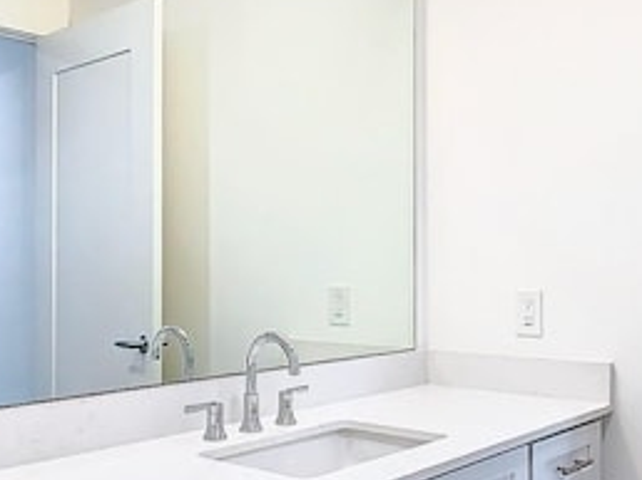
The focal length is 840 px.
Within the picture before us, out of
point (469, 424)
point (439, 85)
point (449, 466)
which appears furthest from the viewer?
point (439, 85)

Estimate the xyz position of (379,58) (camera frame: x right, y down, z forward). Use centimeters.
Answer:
(17, -51, 238)

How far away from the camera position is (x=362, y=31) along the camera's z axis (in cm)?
235

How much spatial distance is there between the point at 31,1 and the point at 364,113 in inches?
38.9

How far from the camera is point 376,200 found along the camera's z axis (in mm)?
2357

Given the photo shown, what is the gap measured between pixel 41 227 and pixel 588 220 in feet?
4.28

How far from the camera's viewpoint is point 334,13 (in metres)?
2.29

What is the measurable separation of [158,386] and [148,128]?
1.82ft

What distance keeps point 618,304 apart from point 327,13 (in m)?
1.07

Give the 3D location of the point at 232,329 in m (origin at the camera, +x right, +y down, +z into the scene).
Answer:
(-0.20, 0.21, 1.95)

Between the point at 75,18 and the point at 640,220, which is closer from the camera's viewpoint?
the point at 75,18

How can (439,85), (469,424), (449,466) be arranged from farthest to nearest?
1. (439,85)
2. (469,424)
3. (449,466)

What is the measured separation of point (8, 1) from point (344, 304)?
111 cm

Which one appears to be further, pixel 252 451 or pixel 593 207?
pixel 593 207

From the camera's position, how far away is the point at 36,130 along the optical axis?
159 cm

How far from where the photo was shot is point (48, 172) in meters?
1.61

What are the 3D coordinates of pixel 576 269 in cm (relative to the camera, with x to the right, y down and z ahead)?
(66, 8, 212)

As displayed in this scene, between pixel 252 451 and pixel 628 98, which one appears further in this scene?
pixel 628 98

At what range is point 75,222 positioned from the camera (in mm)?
1647

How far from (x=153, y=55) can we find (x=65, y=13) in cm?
23

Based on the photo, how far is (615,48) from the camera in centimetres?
208

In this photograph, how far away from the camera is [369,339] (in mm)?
2283

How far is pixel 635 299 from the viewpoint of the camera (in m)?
2.01
